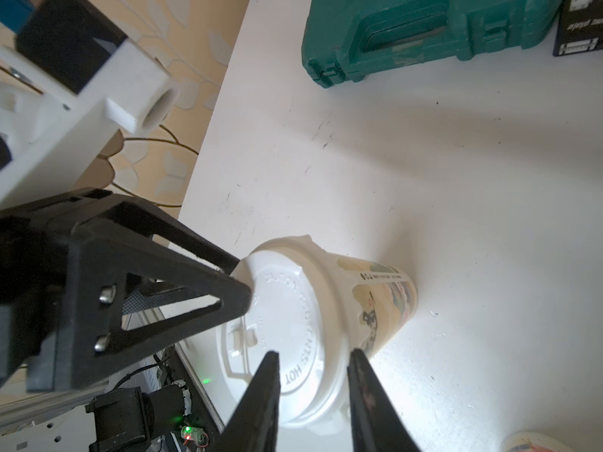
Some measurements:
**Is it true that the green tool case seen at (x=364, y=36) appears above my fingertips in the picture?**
Yes

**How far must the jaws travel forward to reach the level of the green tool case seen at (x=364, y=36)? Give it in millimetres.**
285 millimetres

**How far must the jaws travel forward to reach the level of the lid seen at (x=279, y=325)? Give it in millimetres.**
32 millimetres

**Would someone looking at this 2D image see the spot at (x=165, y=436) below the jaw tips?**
Yes

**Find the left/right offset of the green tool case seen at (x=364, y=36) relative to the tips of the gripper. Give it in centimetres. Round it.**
Right: 6 centimetres

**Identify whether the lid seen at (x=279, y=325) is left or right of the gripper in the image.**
Left

